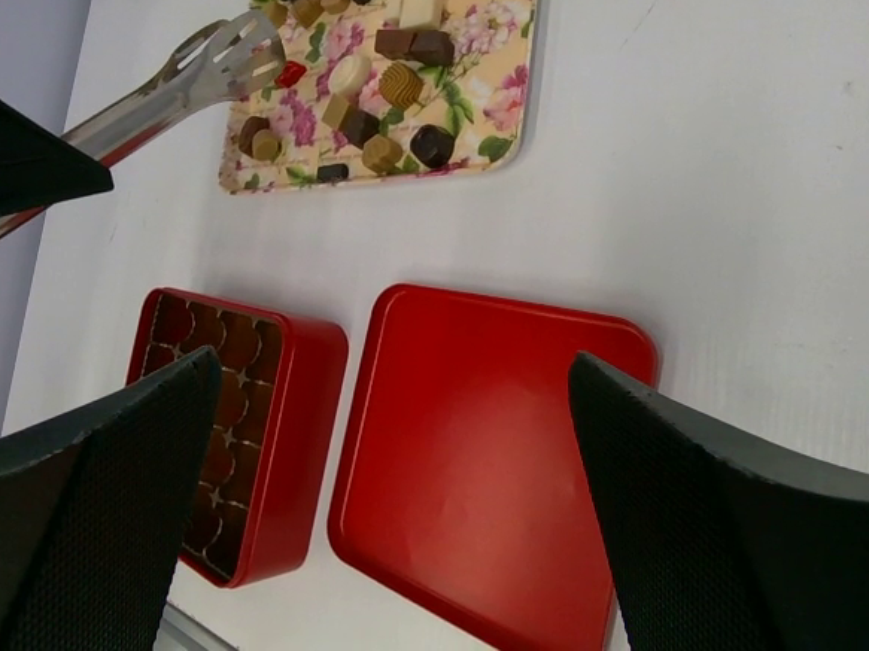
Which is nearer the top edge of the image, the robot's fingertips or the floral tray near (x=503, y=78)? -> the floral tray near (x=503, y=78)
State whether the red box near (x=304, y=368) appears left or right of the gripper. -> left
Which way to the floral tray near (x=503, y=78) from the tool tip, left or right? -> right
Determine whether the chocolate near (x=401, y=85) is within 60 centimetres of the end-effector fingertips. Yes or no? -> yes
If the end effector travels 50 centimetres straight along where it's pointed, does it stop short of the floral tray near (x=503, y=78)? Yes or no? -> no
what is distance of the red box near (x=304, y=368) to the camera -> 38.5 centimetres
